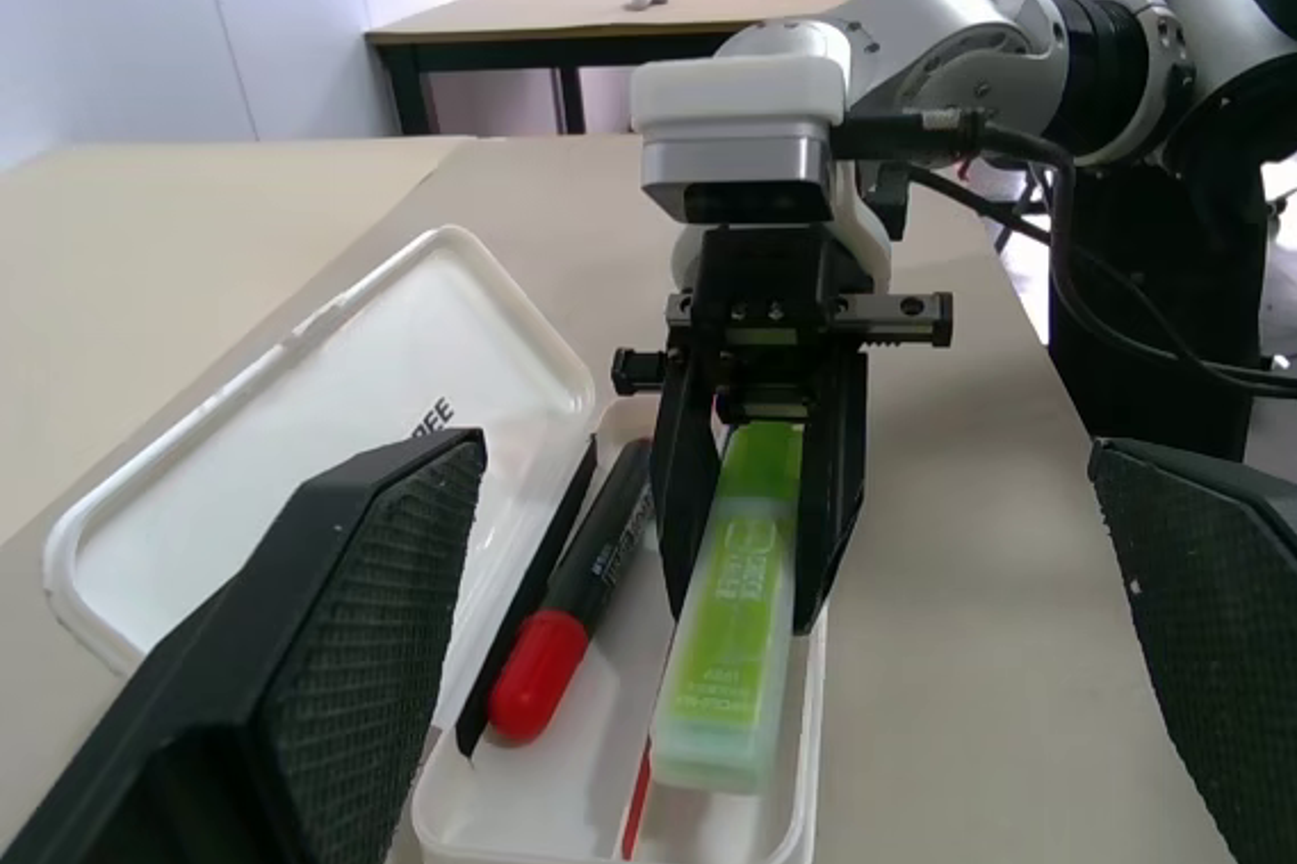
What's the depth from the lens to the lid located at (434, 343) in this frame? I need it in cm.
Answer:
27.4 cm.
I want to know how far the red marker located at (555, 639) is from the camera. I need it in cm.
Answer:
I'd say 24.7 cm.
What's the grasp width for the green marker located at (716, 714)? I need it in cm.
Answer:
Probably around 2.4 cm.
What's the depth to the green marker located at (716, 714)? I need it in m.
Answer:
That's 0.186 m.
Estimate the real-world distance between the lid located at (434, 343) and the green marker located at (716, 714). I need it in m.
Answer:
~0.151 m
